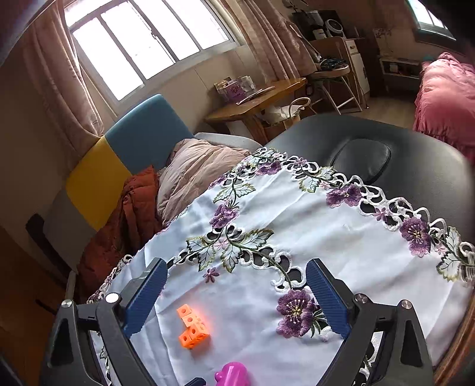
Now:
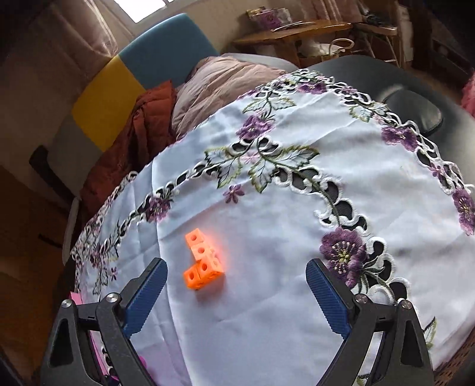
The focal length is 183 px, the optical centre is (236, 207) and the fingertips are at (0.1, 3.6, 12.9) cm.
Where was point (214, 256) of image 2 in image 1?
[201, 323]
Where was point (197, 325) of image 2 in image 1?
[193, 374]
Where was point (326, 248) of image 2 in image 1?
[282, 307]
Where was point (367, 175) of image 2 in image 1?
[313, 242]
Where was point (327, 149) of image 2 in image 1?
[280, 227]
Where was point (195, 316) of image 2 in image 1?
[191, 369]
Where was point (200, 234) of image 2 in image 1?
[188, 308]
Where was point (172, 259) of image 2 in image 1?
[169, 328]
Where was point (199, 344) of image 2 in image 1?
out of view
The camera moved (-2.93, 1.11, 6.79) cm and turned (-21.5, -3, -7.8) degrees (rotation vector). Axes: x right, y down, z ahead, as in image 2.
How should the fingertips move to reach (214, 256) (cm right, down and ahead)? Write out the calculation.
Match in image 1: (201, 323)
Lens distortion: too large to triangulate
Depth ~ 20.2 cm
Right of the camera = (x - centre x) * depth / focal length = (214 - 236) * 20.2 / 183 = -2.4 cm
Down from the camera = (y - centre y) * depth / focal length = (256 - 207) * 20.2 / 183 = 5.4 cm
Offset = (right, down, depth) - fingertips = (-2.4, 5.4, 20.2) - (0.1, 3.6, 12.9) = (-2.5, 1.8, 7.3) cm
Is that point where the fingertips would close? no
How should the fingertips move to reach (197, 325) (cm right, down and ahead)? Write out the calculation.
Match in image 1: (193, 374)
Lens distortion: too large to triangulate
Depth ~ 16.8 cm
Right of the camera ~ -4.2 cm
Down from the camera ~ 13.0 cm
Offset = (right, down, depth) - fingertips = (-4.2, 13.0, 16.8) - (0.1, 3.6, 12.9) = (-4.3, 9.4, 3.9) cm
Is that point where the fingertips would close? no
